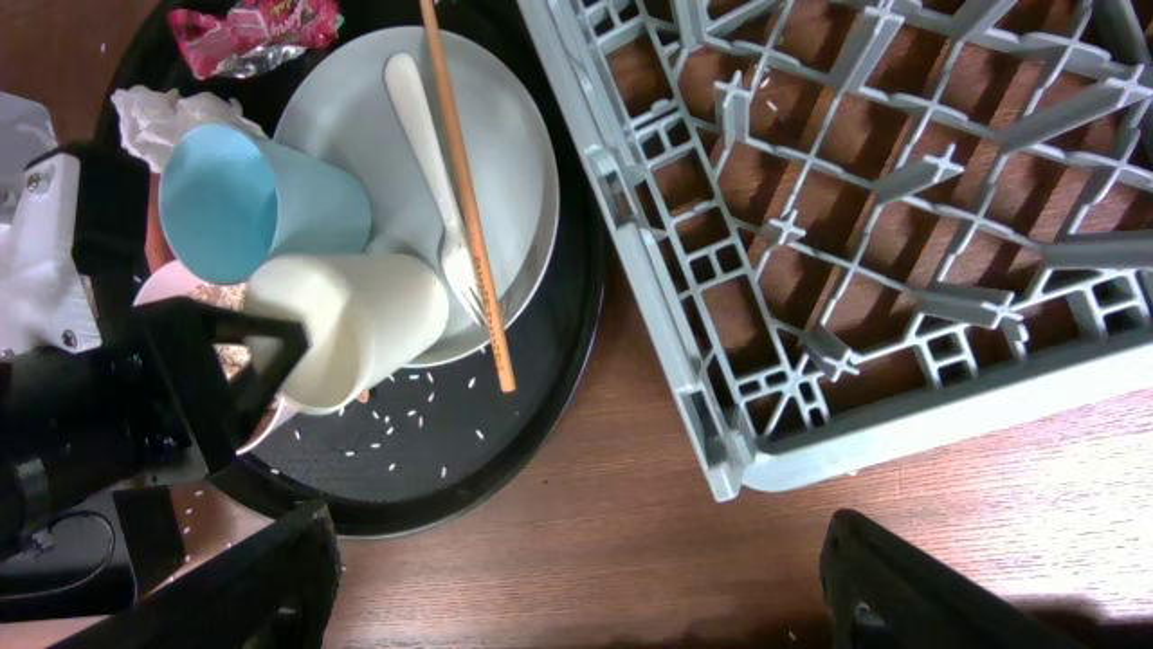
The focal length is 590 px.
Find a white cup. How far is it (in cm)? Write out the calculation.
Pixel: (366, 300)
Endpoints: (326, 257), (380, 379)
Span in pixels = √((380 − 326)² + (379 − 257)²) = 133 px
True span ≈ 6.4 cm
Depth = focal length × true span / span in pixels = 590 × 6.4 / 133 = 28.4 cm
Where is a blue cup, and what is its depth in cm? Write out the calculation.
Pixel: (258, 201)
Endpoints: (239, 282), (285, 148)
Span in pixels = √((285 − 239)² + (282 − 148)²) = 142 px
True span ≈ 7.0 cm
Depth = focal length × true span / span in pixels = 590 × 7.0 / 142 = 29.1 cm
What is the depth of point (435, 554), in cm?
37.1
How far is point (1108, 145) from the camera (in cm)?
24.4
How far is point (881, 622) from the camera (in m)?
0.08
